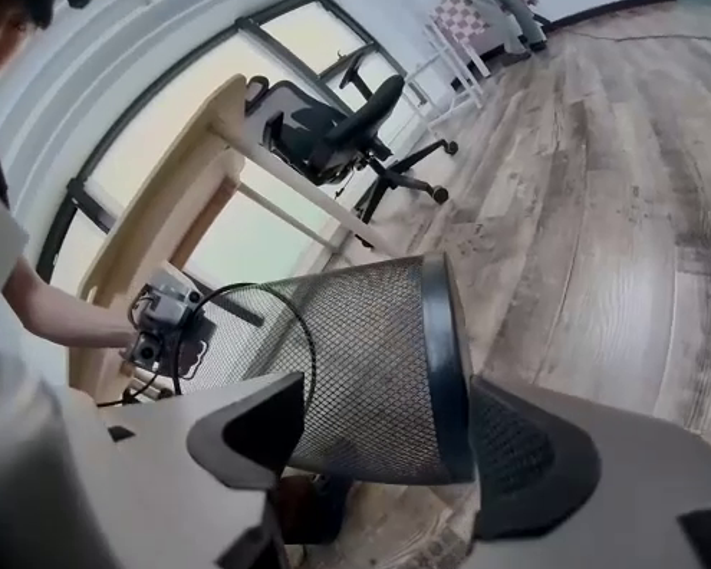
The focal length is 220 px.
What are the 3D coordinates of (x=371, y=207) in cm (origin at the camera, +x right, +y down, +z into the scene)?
(7.0, -36.2, 98.0)

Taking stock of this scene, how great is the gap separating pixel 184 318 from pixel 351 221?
21.00 inches

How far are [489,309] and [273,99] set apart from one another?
1.483 meters

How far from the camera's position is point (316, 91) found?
54.23 inches

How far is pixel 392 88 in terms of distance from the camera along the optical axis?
0.639 meters

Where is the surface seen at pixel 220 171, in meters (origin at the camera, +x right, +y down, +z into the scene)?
(-0.566, -0.452, 0.770)

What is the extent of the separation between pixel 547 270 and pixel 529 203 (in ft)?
0.744

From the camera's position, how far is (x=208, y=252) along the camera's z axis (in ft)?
4.491

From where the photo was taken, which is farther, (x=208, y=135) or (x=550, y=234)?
(x=208, y=135)

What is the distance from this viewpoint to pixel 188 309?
0.206 metres

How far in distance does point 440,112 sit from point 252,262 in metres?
1.890

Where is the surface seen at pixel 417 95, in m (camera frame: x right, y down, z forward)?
(0.567, -1.907, 1.684)

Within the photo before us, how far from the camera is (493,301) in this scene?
1.336 feet

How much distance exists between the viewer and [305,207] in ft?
5.196

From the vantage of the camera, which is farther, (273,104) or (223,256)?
(223,256)

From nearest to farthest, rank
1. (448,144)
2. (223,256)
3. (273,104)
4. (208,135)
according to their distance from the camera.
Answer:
(208,135)
(448,144)
(273,104)
(223,256)

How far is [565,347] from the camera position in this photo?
0.827 feet

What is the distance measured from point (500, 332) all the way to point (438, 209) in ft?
1.792

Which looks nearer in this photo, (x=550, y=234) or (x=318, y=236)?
(x=550, y=234)

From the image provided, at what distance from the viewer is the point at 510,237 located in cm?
44.2

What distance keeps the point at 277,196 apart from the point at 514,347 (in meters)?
1.634

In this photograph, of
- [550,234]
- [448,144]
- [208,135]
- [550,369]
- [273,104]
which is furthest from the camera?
[273,104]

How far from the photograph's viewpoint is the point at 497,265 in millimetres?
439
